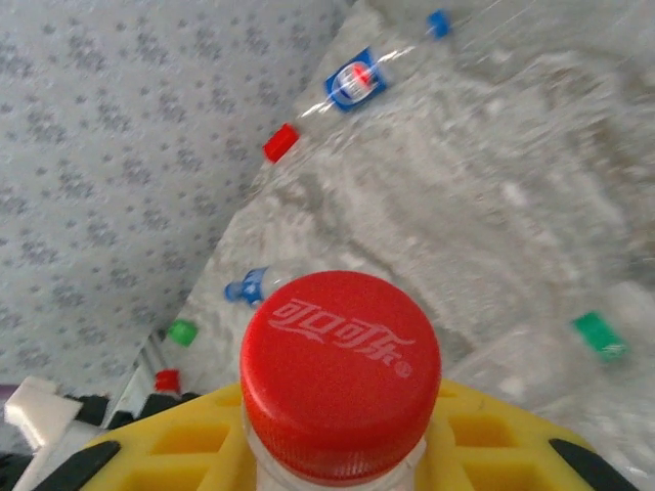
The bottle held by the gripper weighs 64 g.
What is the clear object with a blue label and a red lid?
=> bottle
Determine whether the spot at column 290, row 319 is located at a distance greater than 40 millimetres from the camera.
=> Yes.
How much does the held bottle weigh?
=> 64 g
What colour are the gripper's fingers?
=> yellow and black
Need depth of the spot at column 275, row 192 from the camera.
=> 644 millimetres.
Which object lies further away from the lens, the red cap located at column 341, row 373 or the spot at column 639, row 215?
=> The spot at column 639, row 215.
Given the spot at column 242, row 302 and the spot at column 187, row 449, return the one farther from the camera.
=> The spot at column 242, row 302.
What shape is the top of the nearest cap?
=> round
